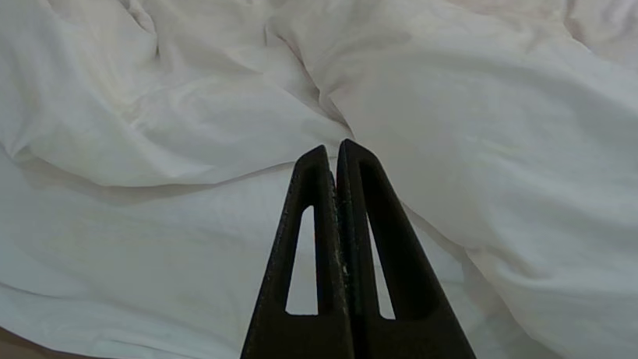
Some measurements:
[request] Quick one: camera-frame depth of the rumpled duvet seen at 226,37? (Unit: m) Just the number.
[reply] 0.538
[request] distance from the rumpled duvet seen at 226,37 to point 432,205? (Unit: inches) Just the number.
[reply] 10.9
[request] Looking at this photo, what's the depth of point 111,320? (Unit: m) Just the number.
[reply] 0.651
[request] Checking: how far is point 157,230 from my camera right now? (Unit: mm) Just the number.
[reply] 552
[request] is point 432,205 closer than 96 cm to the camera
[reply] yes
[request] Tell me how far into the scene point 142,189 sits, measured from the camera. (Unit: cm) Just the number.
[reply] 52.9
